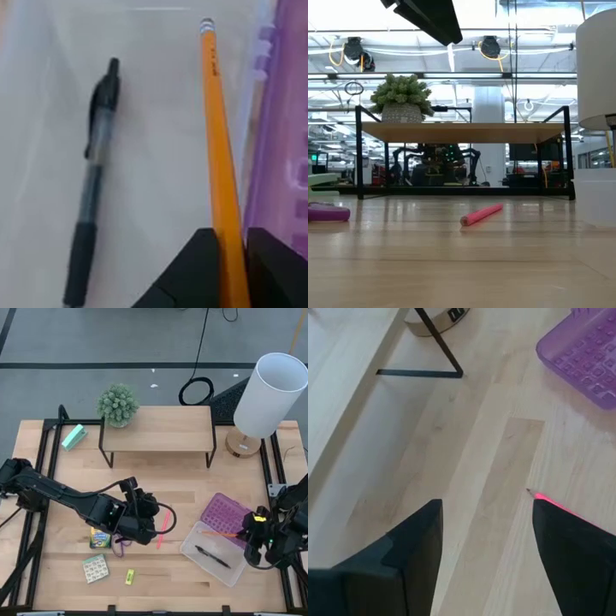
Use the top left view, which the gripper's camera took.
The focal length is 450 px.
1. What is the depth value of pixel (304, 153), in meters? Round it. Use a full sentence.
In camera coordinates, pixel (304, 153) has a depth of 0.21 m.
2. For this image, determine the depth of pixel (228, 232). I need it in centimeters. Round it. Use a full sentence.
Along the camera's viewing axis, pixel (228, 232) is 10 cm out.
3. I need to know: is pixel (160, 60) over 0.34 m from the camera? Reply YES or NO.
NO
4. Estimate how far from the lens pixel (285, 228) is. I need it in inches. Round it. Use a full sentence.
The z-distance from the camera to pixel (285, 228) is 8 in.
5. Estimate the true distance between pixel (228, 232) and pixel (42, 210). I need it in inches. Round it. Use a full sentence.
The actual distance between pixel (228, 232) and pixel (42, 210) is close to 6 in.
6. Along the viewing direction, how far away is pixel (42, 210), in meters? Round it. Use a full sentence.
The distance from the camera to pixel (42, 210) is 0.24 m.
